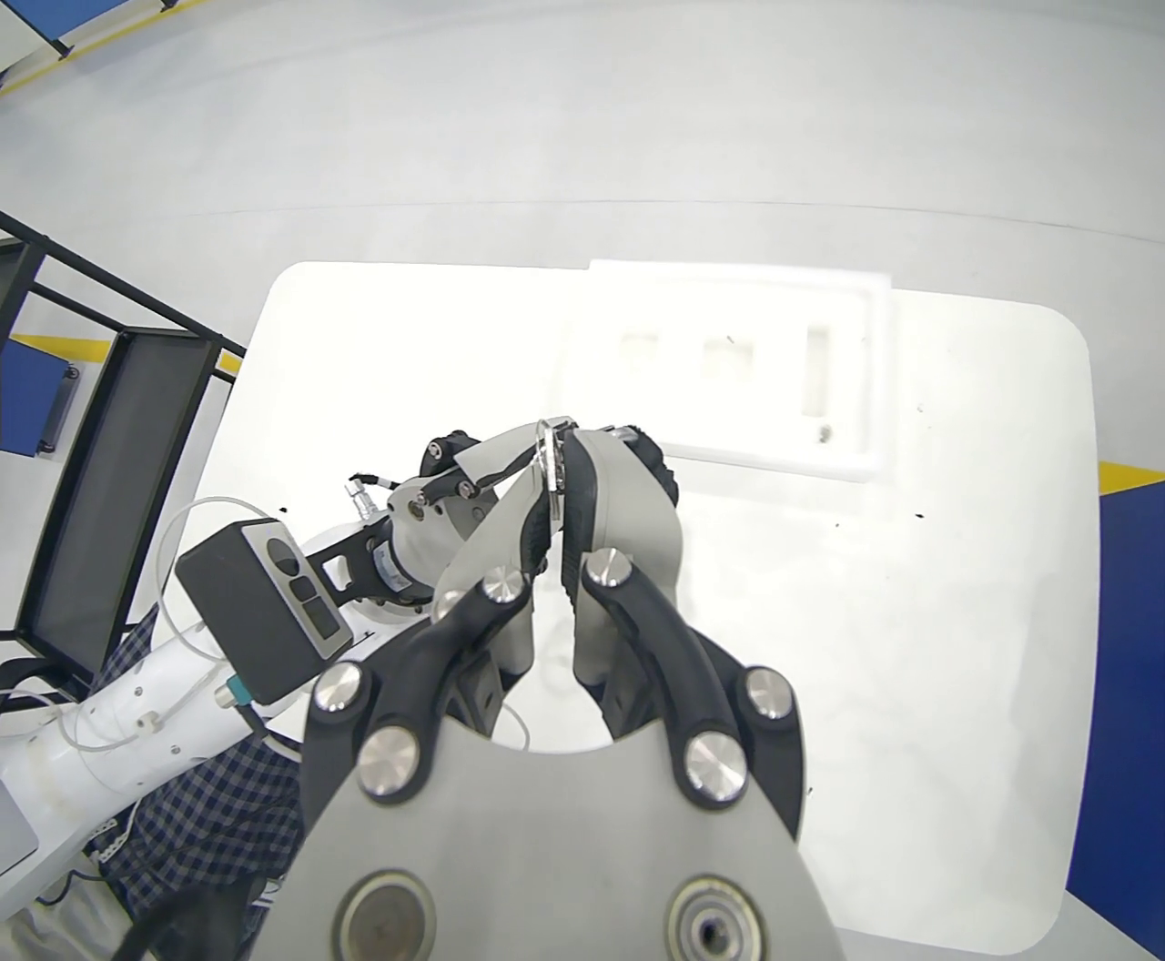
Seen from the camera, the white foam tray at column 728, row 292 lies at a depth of 45cm.
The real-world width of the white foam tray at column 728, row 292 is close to 21cm.
